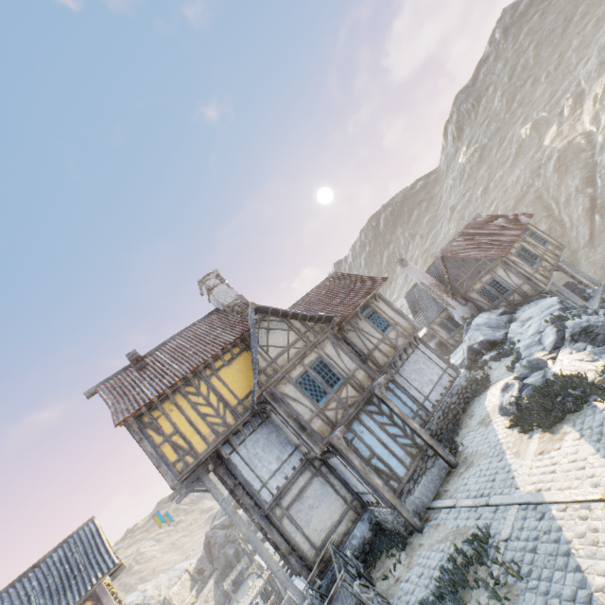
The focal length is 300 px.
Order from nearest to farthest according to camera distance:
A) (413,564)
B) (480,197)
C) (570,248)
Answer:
(413,564)
(570,248)
(480,197)

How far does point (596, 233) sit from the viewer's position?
1363 inches

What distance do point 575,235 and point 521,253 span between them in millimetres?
27013

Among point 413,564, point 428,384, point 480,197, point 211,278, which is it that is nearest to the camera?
point 413,564

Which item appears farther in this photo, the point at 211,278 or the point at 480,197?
the point at 480,197

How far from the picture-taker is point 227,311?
662 inches

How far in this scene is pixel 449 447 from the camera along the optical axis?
12406 mm

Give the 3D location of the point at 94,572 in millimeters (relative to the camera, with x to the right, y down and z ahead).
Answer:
(-9835, 12735, 14273)

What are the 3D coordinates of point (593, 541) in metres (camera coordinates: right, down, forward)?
(5.27, 4.32, 5.48)

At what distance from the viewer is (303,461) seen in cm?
1274

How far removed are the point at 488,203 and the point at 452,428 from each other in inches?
2581

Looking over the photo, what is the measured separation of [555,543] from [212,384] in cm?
1148

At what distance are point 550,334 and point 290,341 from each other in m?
10.7

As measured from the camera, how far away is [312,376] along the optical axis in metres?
12.4

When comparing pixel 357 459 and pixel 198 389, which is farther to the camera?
pixel 198 389

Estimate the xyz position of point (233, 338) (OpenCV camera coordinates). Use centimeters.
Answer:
(-326, 171, 1417)

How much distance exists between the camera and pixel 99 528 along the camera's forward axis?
16.1 meters

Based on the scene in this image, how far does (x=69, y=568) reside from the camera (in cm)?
1465

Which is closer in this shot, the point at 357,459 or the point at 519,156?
the point at 357,459

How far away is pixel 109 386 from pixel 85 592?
30.1ft

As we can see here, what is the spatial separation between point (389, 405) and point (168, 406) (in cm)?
888

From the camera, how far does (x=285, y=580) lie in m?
10.7

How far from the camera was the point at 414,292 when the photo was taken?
90.0 ft
